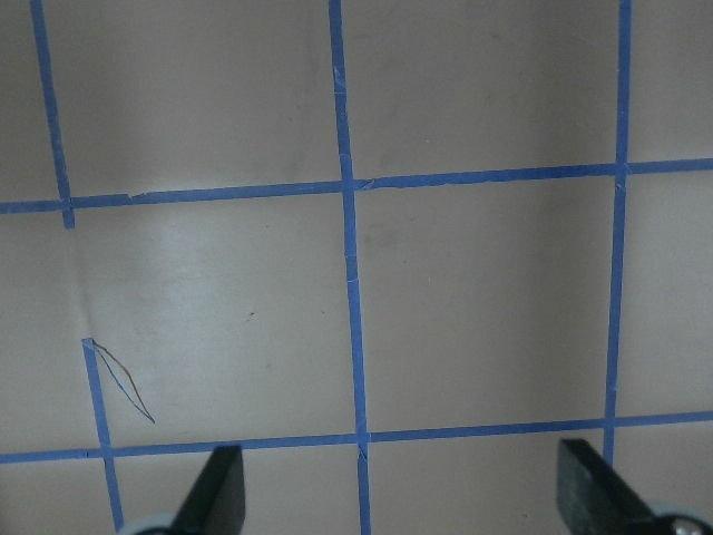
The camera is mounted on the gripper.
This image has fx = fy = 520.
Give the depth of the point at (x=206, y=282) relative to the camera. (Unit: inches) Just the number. 18.4
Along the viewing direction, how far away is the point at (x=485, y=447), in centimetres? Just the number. 50.5
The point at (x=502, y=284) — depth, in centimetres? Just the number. 47.3
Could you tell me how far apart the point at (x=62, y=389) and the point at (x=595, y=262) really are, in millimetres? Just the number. 508
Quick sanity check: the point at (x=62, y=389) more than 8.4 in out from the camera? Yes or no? Yes.
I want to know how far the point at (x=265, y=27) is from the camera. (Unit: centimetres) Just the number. 42.6
